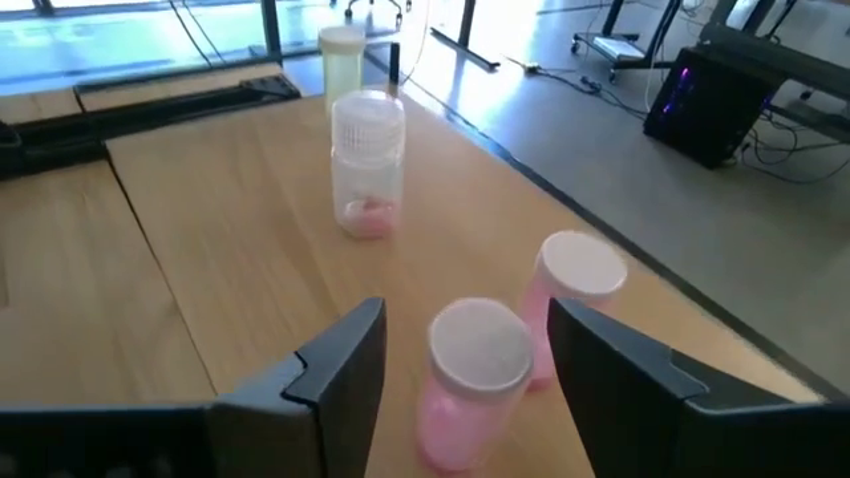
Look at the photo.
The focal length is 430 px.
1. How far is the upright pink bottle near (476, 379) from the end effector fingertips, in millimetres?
That's about 17 mm.
